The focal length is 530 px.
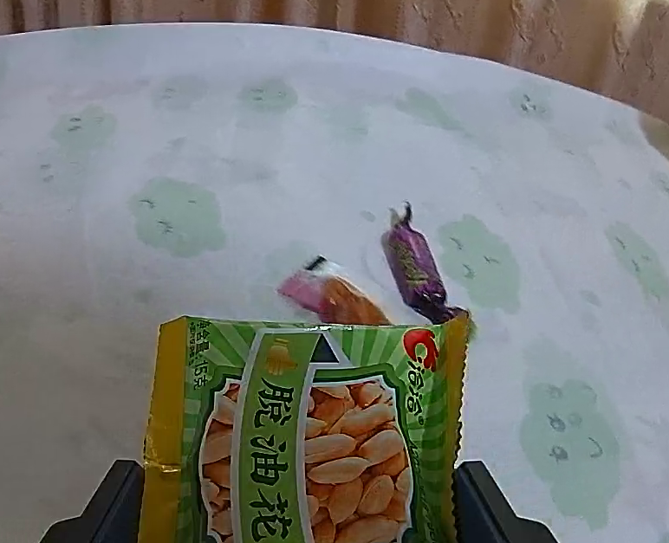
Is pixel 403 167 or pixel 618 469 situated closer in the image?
pixel 618 469

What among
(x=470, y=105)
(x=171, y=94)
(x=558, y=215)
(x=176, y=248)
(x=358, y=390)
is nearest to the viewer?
(x=358, y=390)

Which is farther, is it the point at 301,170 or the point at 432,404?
the point at 301,170

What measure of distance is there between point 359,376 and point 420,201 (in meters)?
0.191

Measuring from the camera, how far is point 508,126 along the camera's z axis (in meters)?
0.408

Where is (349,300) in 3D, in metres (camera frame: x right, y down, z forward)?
(0.006, 0.012, 0.215)

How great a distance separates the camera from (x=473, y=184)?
1.053 feet

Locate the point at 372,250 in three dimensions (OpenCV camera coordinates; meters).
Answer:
(0.018, -0.010, 0.253)

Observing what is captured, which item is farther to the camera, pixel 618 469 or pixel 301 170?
pixel 301 170

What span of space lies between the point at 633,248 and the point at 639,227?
0.035 metres

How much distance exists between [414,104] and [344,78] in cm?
6.2

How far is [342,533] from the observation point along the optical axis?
0.321ft

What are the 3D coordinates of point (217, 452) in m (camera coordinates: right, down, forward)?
(-0.024, 0.037, 0.103)

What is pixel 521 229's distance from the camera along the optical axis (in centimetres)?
29.1

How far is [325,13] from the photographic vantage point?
2.766ft

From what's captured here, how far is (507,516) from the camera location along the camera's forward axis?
8.6 centimetres

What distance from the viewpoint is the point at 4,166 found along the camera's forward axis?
0.272 metres

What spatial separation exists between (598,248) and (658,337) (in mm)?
71

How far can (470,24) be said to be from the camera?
87.3cm

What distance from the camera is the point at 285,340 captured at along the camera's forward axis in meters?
0.120

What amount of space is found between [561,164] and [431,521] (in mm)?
341

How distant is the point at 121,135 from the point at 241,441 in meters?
0.263

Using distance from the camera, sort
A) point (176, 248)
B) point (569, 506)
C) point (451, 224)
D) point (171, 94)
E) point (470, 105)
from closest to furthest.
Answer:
point (569, 506) < point (176, 248) < point (451, 224) < point (171, 94) < point (470, 105)
